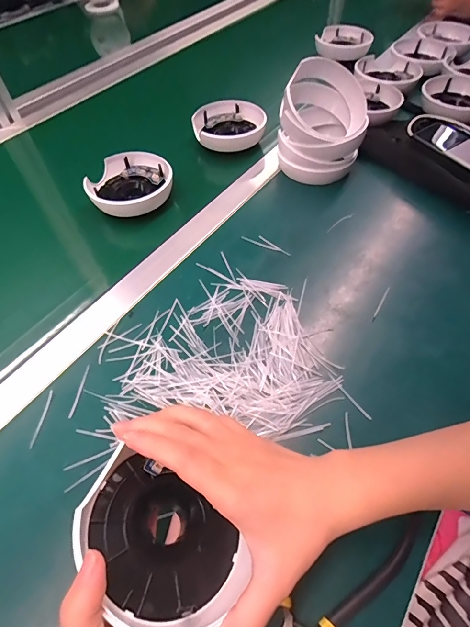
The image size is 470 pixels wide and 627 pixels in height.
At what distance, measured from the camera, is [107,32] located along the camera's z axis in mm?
1074

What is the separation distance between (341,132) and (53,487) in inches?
22.99

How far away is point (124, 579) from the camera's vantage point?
211mm

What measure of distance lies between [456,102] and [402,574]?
2.473 ft

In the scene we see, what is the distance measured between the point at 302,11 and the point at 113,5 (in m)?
0.657

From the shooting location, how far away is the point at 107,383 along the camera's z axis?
353 mm

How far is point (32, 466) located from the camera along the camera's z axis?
310mm

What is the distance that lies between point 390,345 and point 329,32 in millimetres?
790

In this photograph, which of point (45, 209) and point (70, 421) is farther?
point (45, 209)

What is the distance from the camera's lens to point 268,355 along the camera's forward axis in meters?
0.365

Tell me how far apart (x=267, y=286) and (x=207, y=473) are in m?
0.249

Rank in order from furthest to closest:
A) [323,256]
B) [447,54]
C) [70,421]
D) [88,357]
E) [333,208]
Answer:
1. [447,54]
2. [333,208]
3. [323,256]
4. [88,357]
5. [70,421]

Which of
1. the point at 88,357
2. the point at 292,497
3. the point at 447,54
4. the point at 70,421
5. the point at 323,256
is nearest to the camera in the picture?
the point at 292,497

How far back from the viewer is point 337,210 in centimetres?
50.3

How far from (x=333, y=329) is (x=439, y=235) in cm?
22.3

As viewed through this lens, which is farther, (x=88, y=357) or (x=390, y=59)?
(x=390, y=59)

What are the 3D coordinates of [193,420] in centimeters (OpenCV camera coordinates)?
(-2.8, 7.3, 24.5)

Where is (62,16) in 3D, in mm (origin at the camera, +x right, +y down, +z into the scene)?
(-553, -954, 1155)

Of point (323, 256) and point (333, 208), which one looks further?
point (333, 208)

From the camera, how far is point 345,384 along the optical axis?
13.66 inches

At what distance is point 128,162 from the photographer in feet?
1.743

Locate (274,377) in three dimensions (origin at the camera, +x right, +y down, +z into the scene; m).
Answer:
(0.038, 0.063, 0.350)

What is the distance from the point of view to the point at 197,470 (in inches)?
8.13
